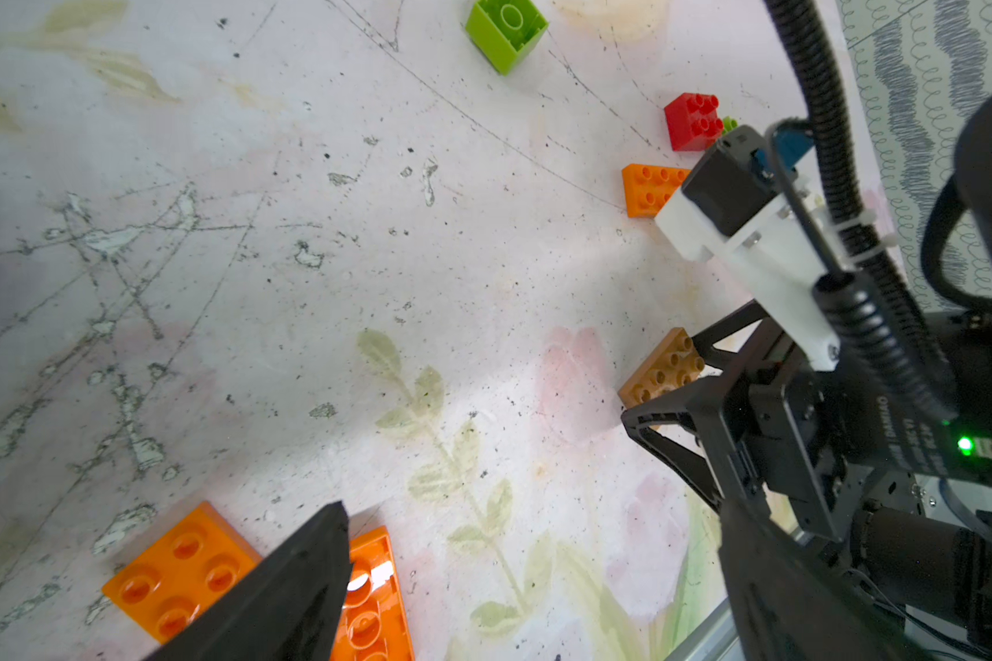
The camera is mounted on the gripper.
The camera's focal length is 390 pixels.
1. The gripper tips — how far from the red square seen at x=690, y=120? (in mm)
around 271mm
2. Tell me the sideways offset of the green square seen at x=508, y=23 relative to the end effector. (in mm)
15mm to the left
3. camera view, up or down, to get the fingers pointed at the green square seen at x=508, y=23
up
